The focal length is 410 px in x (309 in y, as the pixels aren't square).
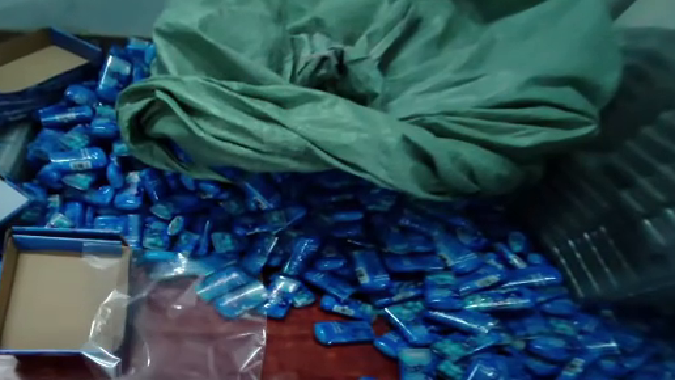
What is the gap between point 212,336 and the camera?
39.8cm

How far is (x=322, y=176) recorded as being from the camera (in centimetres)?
60.3

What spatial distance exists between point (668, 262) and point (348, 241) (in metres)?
0.296

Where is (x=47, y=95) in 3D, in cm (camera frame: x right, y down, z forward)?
(-37.6, -18.2, 53.7)

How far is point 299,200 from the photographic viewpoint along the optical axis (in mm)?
604

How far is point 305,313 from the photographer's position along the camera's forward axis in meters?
0.521

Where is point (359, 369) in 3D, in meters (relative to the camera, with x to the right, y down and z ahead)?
(0.038, 0.269, 0.468)

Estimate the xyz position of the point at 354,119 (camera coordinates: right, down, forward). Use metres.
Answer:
(0.009, -0.077, 0.431)

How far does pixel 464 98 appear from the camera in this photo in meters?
0.576

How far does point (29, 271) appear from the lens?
373 mm

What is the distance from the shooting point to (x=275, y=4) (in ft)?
1.906

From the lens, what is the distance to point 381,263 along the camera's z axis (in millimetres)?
555

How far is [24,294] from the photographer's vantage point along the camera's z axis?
352mm

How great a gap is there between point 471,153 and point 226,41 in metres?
0.291
